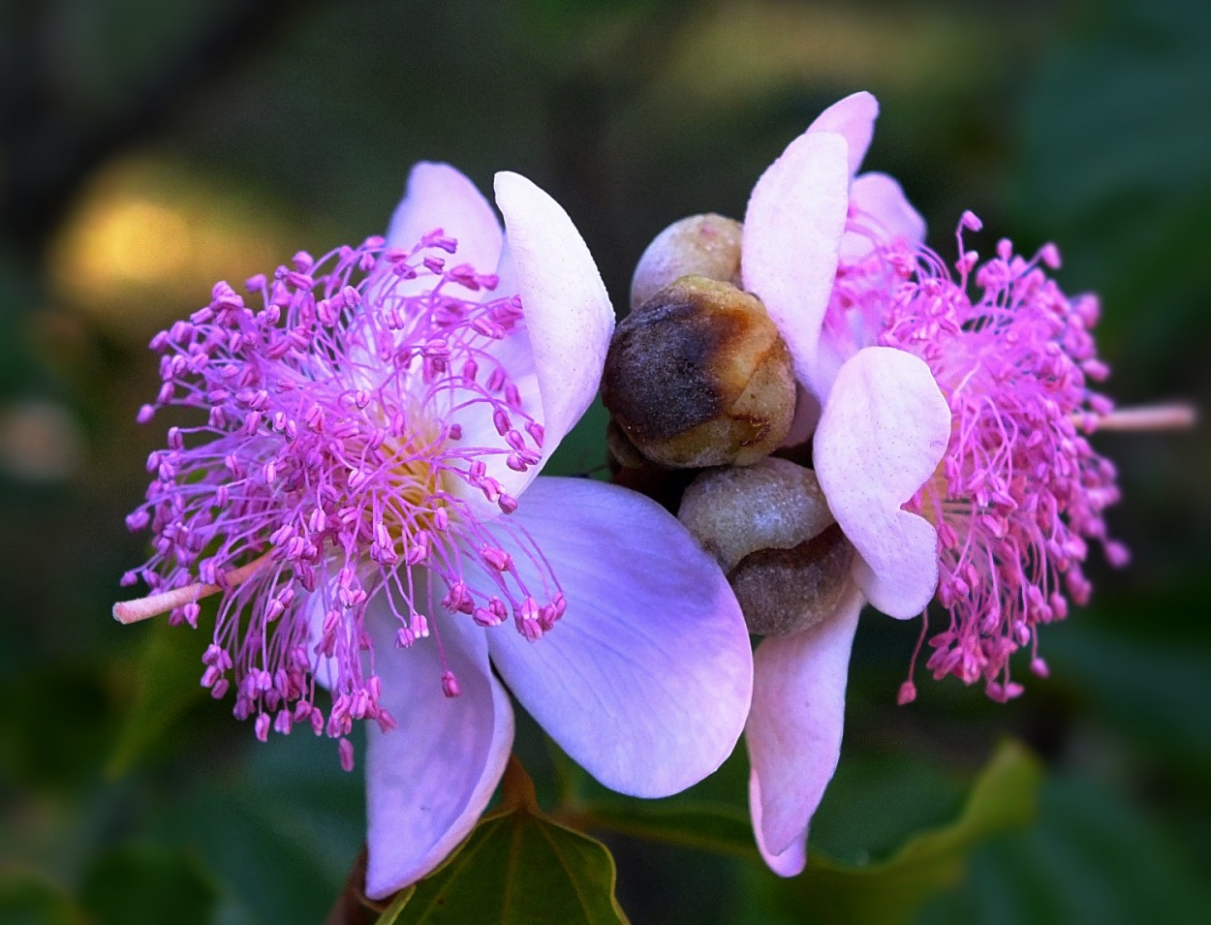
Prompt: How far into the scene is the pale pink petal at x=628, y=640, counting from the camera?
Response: 12.0 cm.

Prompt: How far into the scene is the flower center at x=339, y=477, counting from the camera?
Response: 12.4 cm.

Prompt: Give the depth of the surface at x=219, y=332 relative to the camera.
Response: 12.5 cm.

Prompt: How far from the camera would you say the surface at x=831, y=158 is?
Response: 12.2 cm.

